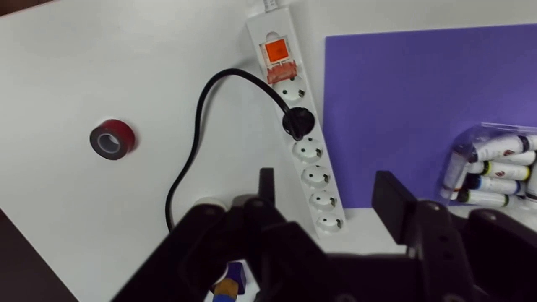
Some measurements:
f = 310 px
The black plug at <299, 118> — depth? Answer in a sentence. The z-distance from the camera to the black plug at <299, 118> is 0.363 m.
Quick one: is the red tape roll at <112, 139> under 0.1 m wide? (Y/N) Y
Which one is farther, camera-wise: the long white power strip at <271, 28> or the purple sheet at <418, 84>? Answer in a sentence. Between the long white power strip at <271, 28> and the purple sheet at <418, 84>, the object deeper in the scene is the purple sheet.
